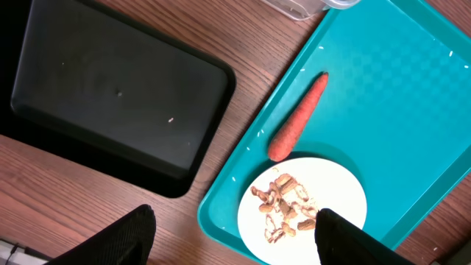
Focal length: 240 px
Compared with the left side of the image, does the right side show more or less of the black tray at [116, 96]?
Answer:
Less
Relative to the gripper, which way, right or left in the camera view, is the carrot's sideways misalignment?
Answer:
Right
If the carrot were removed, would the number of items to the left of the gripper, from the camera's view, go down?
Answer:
No
